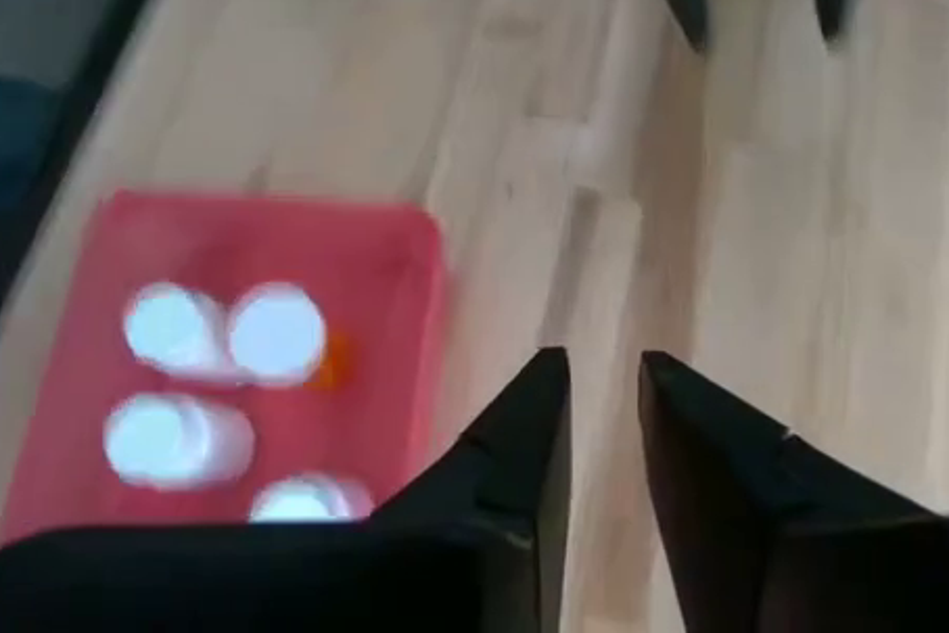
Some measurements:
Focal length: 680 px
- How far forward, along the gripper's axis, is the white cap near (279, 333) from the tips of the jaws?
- 19.6 cm along the approach axis.
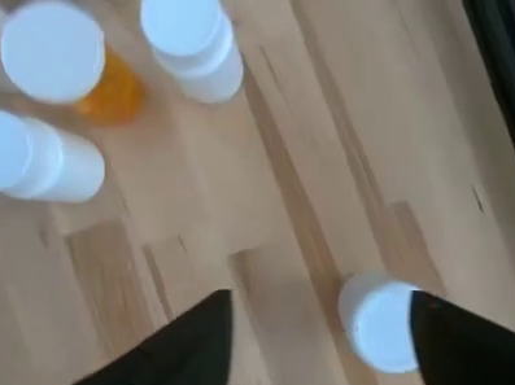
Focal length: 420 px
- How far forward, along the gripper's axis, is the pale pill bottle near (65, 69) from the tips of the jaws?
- 10.3 cm along the approach axis.
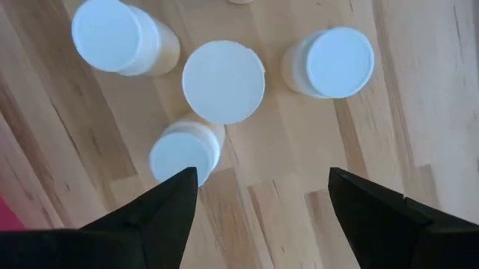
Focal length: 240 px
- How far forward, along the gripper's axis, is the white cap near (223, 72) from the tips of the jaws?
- 3.6 cm along the approach axis.
